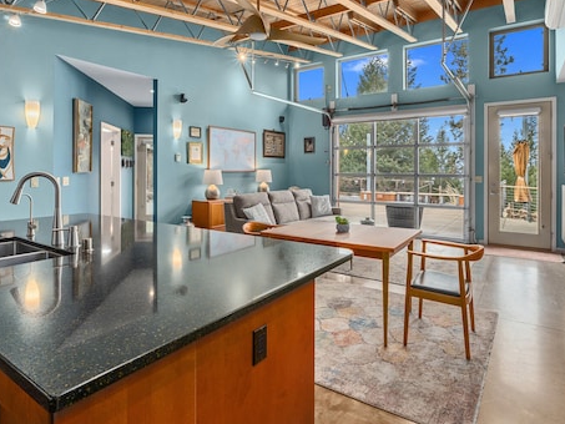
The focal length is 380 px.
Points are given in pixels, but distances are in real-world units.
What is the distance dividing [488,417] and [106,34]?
20.5 ft

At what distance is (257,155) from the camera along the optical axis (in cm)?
800

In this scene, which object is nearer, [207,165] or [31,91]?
[31,91]

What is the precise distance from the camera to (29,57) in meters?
4.74

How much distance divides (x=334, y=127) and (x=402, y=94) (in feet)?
5.22

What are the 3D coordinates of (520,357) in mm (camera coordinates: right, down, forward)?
(1677, 1016, 2602)

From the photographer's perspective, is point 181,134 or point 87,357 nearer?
point 87,357

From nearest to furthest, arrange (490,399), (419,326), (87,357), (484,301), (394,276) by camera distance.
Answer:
(87,357) → (490,399) → (419,326) → (484,301) → (394,276)

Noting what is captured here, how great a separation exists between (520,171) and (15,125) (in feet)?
24.0

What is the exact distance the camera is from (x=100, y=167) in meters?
6.85

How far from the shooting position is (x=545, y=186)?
5810mm

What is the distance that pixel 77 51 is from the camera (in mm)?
5201

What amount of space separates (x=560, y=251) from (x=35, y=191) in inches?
299

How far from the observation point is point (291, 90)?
28.6ft

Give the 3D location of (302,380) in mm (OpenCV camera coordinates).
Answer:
(81, 647, 1483)

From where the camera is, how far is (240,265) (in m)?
1.49

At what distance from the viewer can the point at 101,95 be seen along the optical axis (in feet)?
22.5

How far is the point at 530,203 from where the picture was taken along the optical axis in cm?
597

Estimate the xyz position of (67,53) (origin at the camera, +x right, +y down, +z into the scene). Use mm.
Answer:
(-2862, -2144, 5104)

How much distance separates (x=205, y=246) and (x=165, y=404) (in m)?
0.97

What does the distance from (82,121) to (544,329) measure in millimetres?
6337

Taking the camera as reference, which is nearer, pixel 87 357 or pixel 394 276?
pixel 87 357

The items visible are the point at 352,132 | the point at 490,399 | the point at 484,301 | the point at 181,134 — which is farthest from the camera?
the point at 352,132
